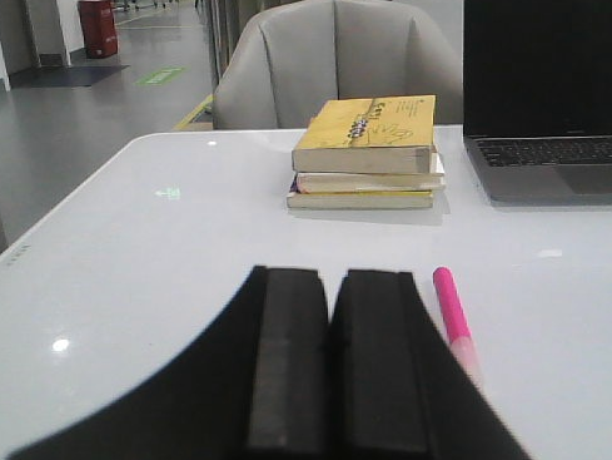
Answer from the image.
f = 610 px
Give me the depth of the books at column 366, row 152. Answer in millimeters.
Roughly 626 mm from the viewpoint.
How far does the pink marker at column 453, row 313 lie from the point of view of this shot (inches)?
Depth: 17 in.
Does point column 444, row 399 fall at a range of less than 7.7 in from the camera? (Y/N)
Y
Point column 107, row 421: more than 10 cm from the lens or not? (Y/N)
N
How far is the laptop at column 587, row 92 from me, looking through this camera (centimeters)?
Roughly 79 cm.
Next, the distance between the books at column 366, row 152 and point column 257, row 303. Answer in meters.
~0.53 m
